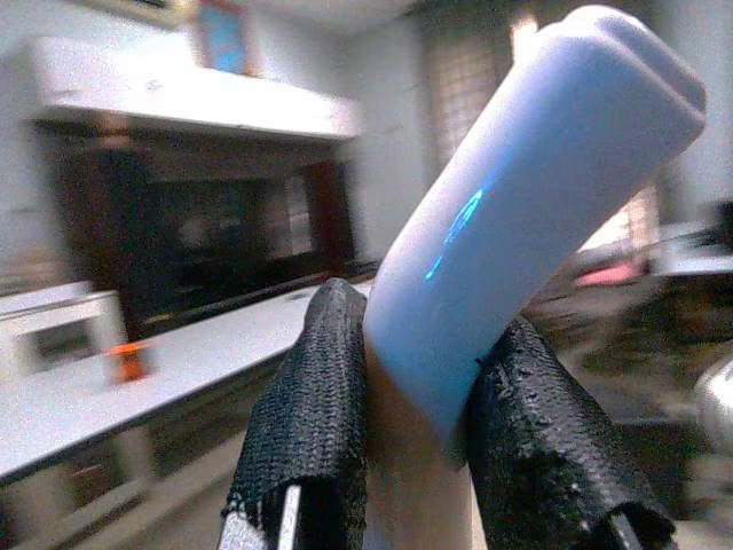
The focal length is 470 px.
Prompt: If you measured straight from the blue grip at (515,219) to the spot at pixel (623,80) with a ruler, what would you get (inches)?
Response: approx 0.9 inches

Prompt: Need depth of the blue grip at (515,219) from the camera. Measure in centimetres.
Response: Approximately 6.6 centimetres.

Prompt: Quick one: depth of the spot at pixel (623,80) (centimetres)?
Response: Estimated at 6.2 centimetres.

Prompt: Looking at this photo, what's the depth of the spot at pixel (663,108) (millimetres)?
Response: Somewhere near 63 millimetres.

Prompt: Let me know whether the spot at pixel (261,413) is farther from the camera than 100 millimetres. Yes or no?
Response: no

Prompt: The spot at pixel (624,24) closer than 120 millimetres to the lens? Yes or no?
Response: yes

